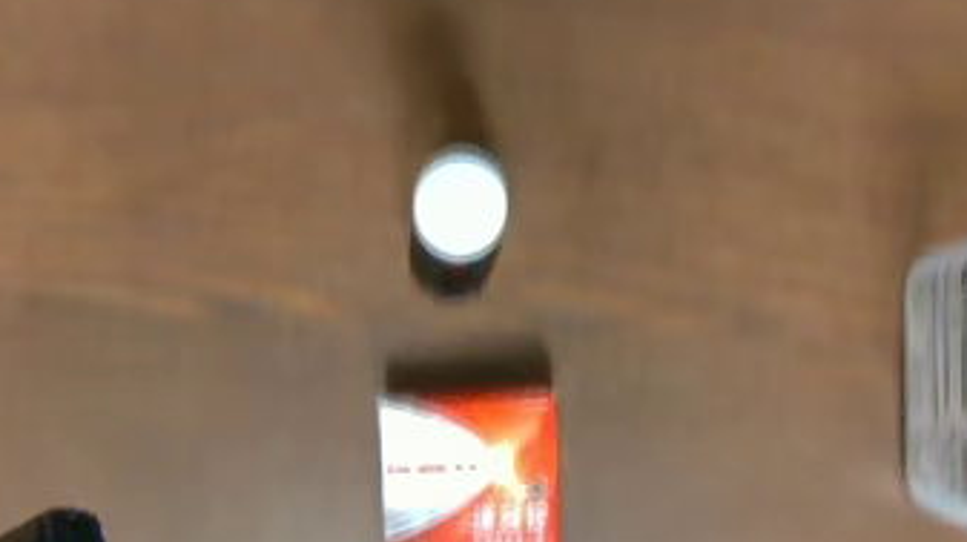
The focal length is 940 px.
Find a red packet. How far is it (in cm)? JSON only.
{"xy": [463, 440], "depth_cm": 35.6}
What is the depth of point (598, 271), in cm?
40.6
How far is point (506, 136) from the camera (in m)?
0.41
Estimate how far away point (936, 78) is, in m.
0.43
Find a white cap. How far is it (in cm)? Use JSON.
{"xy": [457, 202], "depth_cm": 29.1}
